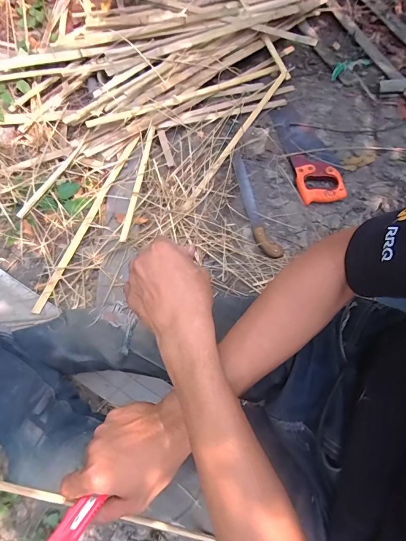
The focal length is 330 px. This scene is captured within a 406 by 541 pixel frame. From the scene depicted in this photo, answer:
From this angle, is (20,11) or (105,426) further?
(20,11)

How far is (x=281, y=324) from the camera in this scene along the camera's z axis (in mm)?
364

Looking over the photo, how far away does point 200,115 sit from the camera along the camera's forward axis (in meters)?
0.930

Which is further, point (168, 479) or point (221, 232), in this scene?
point (221, 232)

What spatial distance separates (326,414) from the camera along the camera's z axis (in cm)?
41.1

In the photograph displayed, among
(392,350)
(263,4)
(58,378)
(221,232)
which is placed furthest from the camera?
(263,4)

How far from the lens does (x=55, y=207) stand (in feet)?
2.958

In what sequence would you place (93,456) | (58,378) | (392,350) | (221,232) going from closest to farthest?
(93,456)
(392,350)
(58,378)
(221,232)

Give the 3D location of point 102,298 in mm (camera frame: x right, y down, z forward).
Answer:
(-256, 72, 836)

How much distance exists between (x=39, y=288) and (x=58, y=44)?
75.7 centimetres

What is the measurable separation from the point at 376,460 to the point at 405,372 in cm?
10.7

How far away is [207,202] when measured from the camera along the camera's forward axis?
0.885 meters

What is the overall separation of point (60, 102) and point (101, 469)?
990 millimetres

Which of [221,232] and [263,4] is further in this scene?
[263,4]

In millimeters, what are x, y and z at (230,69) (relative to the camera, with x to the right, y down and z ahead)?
(79, -587, 958)

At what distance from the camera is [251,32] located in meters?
0.957

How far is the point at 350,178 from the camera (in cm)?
87.7

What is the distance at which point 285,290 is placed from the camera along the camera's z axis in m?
0.365

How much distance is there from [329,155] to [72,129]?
28.94 inches

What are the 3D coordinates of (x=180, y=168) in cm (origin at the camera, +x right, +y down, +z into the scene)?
(-6.1, -28.3, 90.9)

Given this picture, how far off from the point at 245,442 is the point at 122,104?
0.931 m

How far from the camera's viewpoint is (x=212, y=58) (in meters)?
0.968

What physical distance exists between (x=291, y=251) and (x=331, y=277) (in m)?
0.503
